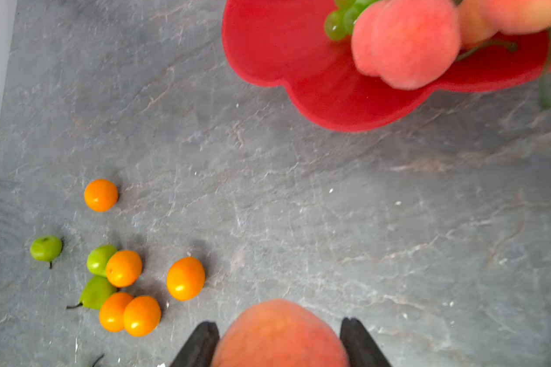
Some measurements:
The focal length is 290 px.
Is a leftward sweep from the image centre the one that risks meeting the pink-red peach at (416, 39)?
no

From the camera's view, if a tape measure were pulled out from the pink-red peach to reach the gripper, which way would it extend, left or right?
left

